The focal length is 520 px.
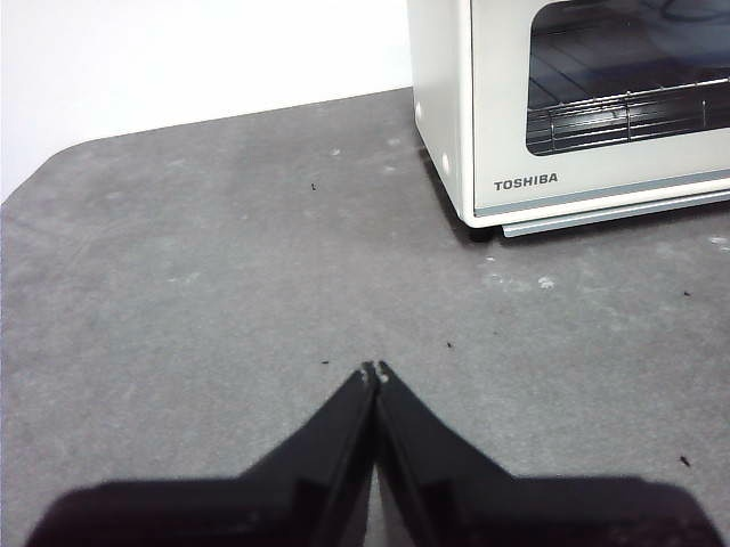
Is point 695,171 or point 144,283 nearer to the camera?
point 695,171

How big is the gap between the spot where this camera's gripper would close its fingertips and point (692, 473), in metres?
0.17

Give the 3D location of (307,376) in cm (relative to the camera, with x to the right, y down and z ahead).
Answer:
(-3.7, 5.8, 29.4)

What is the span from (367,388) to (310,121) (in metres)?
0.59

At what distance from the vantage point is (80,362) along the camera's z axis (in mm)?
329

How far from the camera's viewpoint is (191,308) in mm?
362

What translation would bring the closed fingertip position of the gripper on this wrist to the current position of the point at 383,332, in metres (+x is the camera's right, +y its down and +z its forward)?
(0.005, 0.006, 0.194)

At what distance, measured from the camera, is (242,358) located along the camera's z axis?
0.31 metres

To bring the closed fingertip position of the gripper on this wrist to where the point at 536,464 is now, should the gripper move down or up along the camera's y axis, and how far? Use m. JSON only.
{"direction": "down", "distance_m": 0.055}

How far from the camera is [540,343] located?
292mm

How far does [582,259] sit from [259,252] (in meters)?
0.24

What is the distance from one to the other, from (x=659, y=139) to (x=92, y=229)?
468 mm

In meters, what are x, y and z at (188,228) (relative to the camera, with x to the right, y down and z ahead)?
(-0.163, -0.040, 0.459)

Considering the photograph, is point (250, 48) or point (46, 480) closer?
point (46, 480)

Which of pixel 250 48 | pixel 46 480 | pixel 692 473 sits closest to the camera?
pixel 692 473

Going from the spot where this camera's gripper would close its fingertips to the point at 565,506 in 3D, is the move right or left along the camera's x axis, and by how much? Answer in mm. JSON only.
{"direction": "right", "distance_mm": 18}

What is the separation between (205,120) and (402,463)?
71.0 cm

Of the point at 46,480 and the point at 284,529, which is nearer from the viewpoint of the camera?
the point at 284,529

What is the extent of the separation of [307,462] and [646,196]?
342mm

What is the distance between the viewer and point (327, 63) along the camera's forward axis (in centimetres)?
68.4

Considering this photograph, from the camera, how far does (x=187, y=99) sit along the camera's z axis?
68.7 centimetres

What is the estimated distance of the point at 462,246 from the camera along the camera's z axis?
381mm

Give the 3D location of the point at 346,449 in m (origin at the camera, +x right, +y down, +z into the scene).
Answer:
(-0.005, 0.029, 0.086)

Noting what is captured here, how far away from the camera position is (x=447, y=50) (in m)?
0.31

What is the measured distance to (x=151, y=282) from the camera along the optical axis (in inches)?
15.58

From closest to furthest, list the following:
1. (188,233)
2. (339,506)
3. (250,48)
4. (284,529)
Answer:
(284,529) < (339,506) < (188,233) < (250,48)

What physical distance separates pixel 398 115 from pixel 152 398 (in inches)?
17.83
